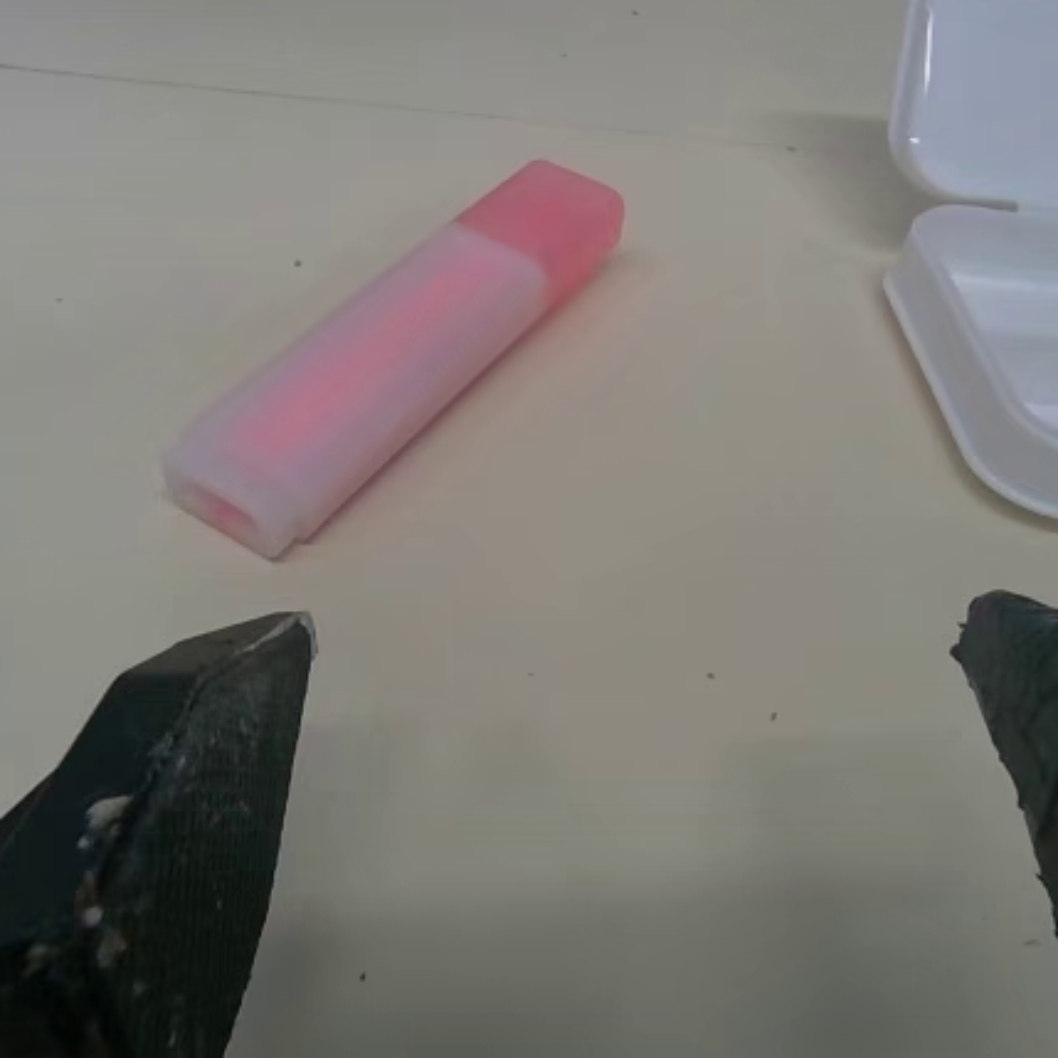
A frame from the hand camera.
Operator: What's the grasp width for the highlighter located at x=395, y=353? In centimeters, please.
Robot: 3
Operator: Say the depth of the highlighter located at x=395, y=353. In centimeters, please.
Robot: 17
